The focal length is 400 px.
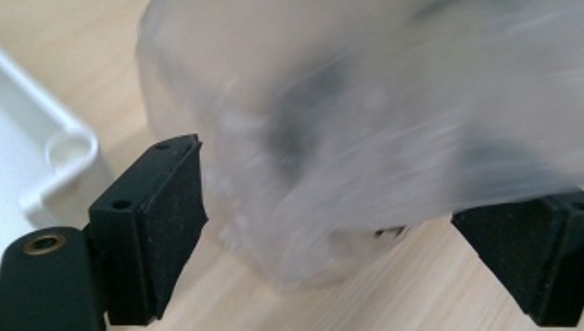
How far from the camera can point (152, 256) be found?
0.074 m

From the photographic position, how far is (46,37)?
29.6 centimetres

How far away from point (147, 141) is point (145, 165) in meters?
0.173

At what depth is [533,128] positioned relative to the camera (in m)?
0.097

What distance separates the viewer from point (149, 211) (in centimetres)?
7.2

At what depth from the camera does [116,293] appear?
0.074 m

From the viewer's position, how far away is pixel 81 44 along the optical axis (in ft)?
0.962

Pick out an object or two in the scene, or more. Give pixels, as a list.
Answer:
- blurred bag [354, 127]

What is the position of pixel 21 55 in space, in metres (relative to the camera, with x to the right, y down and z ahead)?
(-0.192, -0.078, 0.284)

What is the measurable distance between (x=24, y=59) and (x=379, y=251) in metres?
0.274

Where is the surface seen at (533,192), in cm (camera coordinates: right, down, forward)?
(5.2, 0.6, 8.3)

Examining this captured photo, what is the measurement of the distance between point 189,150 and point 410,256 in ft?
0.529

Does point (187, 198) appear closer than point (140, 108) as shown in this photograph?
Yes

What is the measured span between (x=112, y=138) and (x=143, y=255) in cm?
20.0

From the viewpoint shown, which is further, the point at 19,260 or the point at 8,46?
the point at 8,46

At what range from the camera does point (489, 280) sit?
212mm

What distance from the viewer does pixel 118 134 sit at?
25.2 centimetres

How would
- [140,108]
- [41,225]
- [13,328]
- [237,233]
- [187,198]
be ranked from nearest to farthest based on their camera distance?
[13,328]
[187,198]
[41,225]
[237,233]
[140,108]
